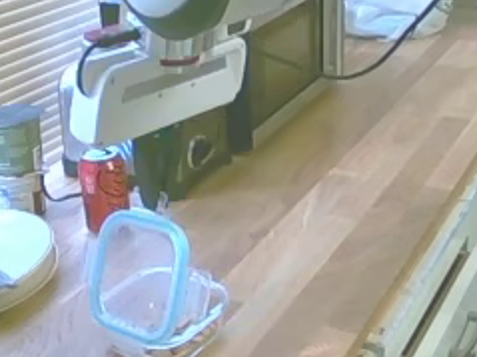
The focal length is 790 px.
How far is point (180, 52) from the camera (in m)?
0.670
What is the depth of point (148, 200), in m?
0.780
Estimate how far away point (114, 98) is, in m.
0.661
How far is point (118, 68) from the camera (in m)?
0.651
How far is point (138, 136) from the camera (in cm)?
73.7
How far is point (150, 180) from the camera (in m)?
0.761
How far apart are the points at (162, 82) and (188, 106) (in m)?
0.048
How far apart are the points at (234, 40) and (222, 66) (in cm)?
3.2
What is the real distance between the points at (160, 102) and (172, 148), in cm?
6.6
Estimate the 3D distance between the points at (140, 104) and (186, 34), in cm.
15.7
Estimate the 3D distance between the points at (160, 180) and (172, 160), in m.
0.023
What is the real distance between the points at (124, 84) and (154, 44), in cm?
4.2
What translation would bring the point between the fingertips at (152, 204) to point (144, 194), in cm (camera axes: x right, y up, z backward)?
-0.7, 1.0, 1.4
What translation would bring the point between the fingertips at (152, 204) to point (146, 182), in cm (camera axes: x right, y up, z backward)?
-0.4, 2.2, 2.7
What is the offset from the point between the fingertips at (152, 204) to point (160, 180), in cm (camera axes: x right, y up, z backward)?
0.9, 2.4, 2.5
